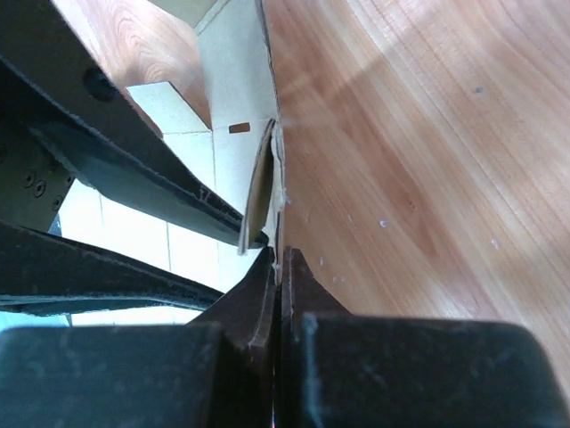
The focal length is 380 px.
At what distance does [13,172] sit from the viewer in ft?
0.38

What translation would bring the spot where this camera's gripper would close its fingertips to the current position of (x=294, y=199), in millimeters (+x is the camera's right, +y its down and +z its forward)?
(13, -25, 49)

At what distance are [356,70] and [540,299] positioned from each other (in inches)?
4.50

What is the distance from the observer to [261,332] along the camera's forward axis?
70 millimetres

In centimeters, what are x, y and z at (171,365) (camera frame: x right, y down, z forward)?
(-1.0, 1.3, 3.2)

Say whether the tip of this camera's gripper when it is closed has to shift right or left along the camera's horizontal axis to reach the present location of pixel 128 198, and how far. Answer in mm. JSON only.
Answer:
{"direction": "left", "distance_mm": 47}

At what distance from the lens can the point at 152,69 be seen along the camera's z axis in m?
0.24

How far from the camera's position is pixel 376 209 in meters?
0.17

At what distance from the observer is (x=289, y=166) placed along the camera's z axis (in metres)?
0.20

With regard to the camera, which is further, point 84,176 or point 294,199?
point 294,199

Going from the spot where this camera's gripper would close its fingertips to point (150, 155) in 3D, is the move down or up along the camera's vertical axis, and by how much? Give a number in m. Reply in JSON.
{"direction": "up", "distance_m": 0.034}

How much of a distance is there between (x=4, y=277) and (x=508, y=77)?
16.0cm

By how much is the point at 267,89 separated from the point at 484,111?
9.9 centimetres

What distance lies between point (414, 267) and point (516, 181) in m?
0.05

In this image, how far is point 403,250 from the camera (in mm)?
168

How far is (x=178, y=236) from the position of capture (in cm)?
26.5

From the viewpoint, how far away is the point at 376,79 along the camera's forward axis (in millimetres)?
160

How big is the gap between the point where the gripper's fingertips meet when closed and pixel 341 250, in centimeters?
5.2

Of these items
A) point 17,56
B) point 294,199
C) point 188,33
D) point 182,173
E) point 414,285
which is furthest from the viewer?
point 188,33

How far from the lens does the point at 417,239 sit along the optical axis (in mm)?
164

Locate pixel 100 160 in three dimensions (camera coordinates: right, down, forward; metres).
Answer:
(-0.054, -0.016, 0.110)

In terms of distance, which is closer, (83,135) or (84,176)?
(83,135)

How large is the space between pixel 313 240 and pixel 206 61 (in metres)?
0.12

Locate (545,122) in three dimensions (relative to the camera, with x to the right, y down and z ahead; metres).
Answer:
(0.088, -0.031, 0.128)

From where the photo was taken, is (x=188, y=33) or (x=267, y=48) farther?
(x=188, y=33)

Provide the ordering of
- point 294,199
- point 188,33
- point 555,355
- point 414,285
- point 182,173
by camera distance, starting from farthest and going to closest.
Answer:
point 188,33, point 294,199, point 414,285, point 555,355, point 182,173
